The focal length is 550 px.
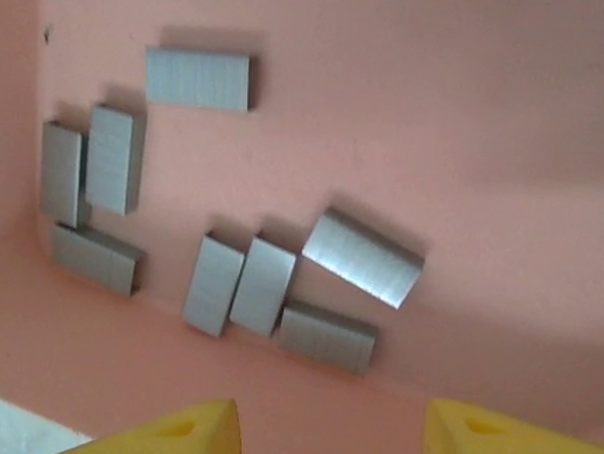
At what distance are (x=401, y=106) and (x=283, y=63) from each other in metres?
0.03

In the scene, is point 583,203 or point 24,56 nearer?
point 583,203

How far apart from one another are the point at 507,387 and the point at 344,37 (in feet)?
0.31

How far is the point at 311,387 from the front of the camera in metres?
0.14

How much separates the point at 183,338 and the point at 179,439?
77mm

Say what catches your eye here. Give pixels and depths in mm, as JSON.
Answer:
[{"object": "tilted strip", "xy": [361, 256], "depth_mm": 132}, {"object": "salmon tray", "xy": [509, 92], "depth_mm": 115}, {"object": "staples", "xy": [260, 286], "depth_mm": 145}]

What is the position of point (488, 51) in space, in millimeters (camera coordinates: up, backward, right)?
(37, -114, 39)

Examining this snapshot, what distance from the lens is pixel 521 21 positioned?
0.11m

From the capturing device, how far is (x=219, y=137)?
0.457 feet

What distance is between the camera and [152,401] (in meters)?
0.13

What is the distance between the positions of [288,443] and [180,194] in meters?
0.07

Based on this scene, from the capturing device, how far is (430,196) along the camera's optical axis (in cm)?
12.8

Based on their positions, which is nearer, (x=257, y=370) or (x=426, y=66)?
(x=426, y=66)

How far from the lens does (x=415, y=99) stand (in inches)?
4.79

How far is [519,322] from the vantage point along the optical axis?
0.13 m

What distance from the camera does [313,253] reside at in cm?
13.5

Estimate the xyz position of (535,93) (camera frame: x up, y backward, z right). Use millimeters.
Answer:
(28, -114, 49)
